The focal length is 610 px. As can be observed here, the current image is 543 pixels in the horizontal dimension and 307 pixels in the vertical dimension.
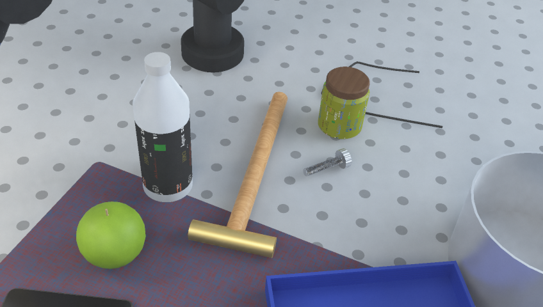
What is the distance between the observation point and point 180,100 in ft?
2.44

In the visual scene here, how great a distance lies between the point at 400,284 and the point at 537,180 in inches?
9.33

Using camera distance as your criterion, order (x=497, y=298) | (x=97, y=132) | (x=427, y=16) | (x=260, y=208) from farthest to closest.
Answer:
(x=427, y=16), (x=97, y=132), (x=260, y=208), (x=497, y=298)

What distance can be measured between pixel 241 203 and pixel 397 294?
0.23m

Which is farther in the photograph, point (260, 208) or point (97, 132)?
point (97, 132)

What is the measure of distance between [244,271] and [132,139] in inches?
11.38

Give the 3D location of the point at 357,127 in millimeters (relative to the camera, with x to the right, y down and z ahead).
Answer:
(132, -40, 936)

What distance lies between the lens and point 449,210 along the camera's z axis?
0.86 metres

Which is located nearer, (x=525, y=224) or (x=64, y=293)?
(x=64, y=293)

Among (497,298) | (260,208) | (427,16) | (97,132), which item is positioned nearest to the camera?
(497,298)

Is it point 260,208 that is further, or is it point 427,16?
point 427,16

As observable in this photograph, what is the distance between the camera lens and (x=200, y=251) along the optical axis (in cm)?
78.3

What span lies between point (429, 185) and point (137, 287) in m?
0.43

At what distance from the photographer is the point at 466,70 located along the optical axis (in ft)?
3.61

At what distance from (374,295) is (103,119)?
48.9 cm

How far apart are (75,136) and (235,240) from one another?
1.048 ft

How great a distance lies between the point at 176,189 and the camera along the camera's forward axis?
0.83 meters

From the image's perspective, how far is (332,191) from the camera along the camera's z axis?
0.87 m

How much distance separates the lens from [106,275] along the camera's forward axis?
2.457ft

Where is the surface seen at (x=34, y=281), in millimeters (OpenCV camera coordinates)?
(-285, 154, 737)

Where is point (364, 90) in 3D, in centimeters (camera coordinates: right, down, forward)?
(13.4, -9.1, 88.9)

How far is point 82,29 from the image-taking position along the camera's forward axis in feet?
3.67

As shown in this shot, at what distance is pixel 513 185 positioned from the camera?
0.82 meters
